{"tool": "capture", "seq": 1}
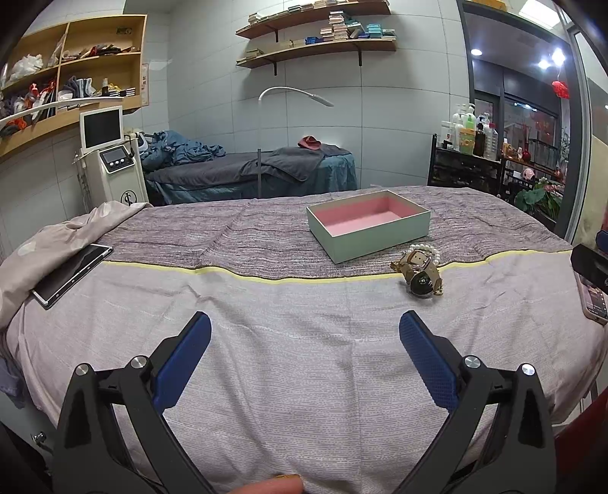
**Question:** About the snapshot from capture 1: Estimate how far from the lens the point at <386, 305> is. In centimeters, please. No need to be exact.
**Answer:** 27 centimetres

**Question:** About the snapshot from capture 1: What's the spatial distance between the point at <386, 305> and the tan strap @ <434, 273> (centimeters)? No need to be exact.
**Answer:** 7 centimetres

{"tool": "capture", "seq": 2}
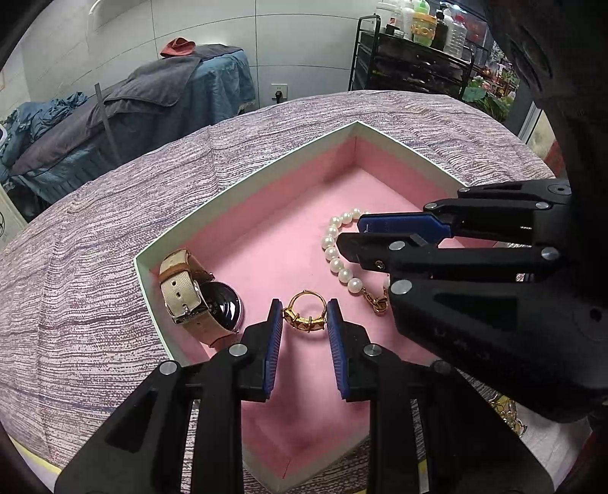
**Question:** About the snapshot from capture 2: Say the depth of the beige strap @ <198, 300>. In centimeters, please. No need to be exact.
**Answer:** 9 centimetres

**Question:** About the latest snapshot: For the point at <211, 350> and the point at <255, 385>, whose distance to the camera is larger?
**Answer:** the point at <211, 350>

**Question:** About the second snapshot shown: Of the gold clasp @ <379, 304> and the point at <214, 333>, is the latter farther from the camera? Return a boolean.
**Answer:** false

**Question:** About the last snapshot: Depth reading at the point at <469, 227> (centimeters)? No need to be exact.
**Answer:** 9 centimetres

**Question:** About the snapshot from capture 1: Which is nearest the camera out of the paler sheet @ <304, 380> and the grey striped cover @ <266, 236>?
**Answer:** the paler sheet

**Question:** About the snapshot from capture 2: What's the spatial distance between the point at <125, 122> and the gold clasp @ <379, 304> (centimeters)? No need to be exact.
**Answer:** 76 centimetres

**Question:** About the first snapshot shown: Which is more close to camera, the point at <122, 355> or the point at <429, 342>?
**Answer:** the point at <429, 342>

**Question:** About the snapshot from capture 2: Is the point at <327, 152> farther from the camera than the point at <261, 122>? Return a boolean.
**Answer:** false

